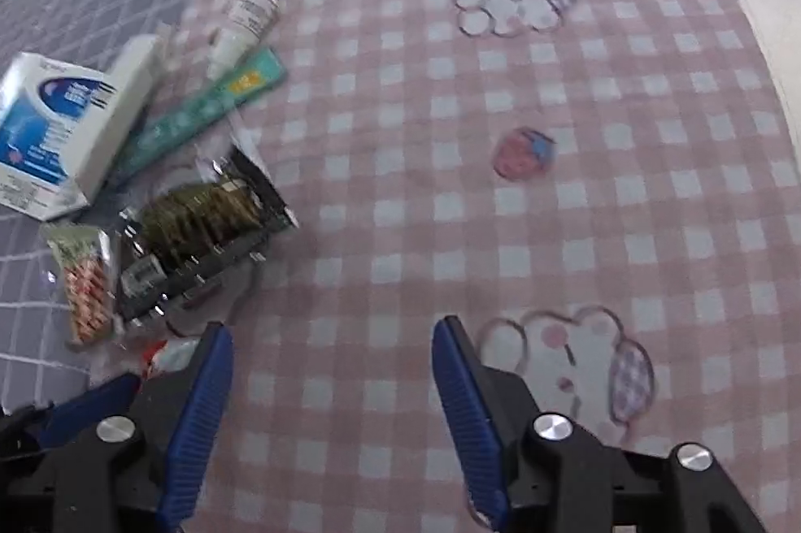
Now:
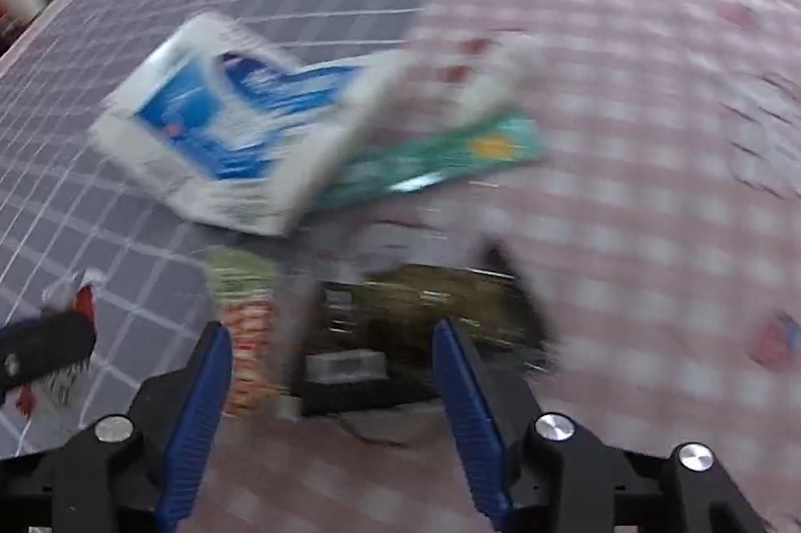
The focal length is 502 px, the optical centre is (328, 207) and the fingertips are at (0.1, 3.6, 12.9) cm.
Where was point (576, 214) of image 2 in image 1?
[317, 110]
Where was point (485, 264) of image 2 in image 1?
[227, 168]
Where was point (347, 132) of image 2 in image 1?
[114, 107]
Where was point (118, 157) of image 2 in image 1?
out of view
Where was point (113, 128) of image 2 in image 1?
out of view
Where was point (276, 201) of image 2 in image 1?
[72, 173]
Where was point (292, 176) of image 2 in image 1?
[80, 154]
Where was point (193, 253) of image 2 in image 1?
[48, 244]
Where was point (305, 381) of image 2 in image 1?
[122, 299]
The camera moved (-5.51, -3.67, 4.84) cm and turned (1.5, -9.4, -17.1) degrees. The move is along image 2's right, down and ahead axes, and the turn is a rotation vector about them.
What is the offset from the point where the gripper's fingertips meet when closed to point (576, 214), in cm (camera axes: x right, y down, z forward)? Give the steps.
Same point in image 1: (317, 110)
Lens distortion: too large to triangulate
Depth ≈ 18.6 cm
Right of the camera ≈ 10.1 cm
Down from the camera ≈ 0.3 cm
From the fingertips = (right, down, depth) - fingertips = (10.1, 0.3, 18.6) - (0.1, 3.6, 12.9) = (10.0, -3.3, 5.7) cm
Between the fingers? no
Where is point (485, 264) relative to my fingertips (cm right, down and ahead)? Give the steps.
Same point in image 1: (227, 168)
Lens distortion: small
Without the rotation = (227, 168) rotated by (-1.5, 9.4, 17.1) degrees = (323, 166)
Disparity in x = 323 - 485 = -162 px
Pixels from centre = 323 - 328 = -5 px
Depth = (focal length × move right - pixels from centre × move ahead) / disparity = (502 × (-5.51) - (-5) × 4.84) / (-162) = (-2766.02 - (-24.2)) / (-162) = -2741.82 / (-162) = 16.9 cm
Right of the camera ≈ 5.5 cm
Down from the camera ≈ 2.0 cm
From the fingertips = (right, down, depth) - fingertips = (5.5, 2.0, 16.9) - (0.1, 3.6, 12.9) = (5.4, -1.6, 4.0) cm
Between the fingers? no
